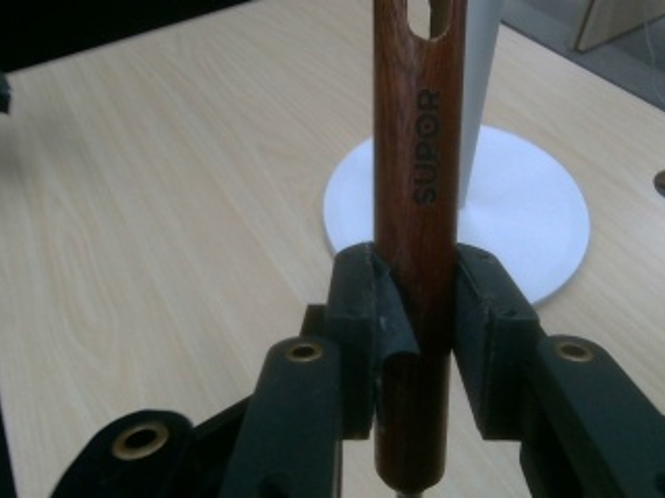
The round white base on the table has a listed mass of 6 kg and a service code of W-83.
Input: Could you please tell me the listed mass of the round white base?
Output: 6 kg
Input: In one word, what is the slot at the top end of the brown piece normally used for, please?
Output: Hanging
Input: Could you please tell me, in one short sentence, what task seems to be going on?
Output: A robotic gripper is holding a utensil by its handle above a table.
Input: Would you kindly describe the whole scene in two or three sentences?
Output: A dark gripper with two jaws is holding a brown wooden handle marked "SUPOR" upright in the middle of the view. Behind it, a round white base with a pale upright post stands on a light wood-grain tabletop. A grey floor is partly visible beyond the table at the upper right.
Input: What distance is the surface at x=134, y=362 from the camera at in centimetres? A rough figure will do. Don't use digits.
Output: thirty-one centimetres
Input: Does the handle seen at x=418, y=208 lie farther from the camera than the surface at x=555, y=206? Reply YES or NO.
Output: NO
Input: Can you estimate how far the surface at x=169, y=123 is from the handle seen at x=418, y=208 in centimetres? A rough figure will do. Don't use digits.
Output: forty-four centimetres
